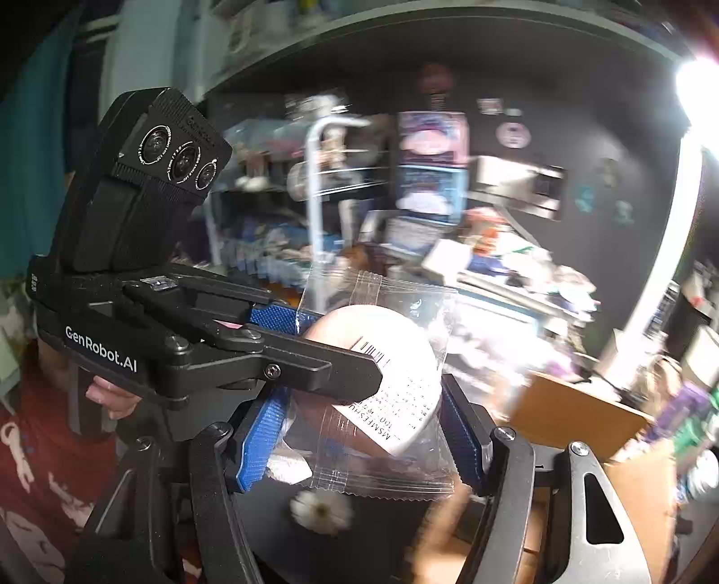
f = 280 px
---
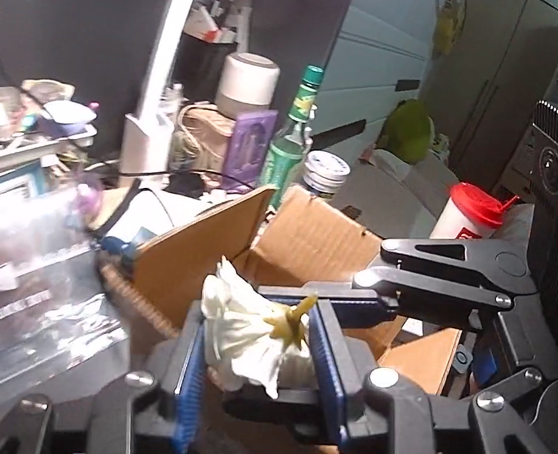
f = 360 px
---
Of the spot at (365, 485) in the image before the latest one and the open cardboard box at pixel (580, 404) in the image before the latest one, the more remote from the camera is the open cardboard box at pixel (580, 404) in the image before the latest one.
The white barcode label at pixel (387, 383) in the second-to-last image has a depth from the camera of 0.098m.
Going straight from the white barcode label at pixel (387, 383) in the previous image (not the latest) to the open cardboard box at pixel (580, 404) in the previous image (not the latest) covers 0.177m.
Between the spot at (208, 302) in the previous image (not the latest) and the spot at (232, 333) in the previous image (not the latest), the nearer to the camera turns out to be the spot at (232, 333) in the previous image (not the latest).
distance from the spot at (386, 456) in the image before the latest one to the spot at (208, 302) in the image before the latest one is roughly 0.117m
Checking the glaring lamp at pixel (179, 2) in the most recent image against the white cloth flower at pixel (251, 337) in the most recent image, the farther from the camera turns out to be the glaring lamp.
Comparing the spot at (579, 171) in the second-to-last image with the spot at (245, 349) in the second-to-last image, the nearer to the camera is the spot at (245, 349) in the second-to-last image.
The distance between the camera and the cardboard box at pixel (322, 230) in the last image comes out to 0.314m.
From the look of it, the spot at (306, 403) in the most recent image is 0.103m from the camera.
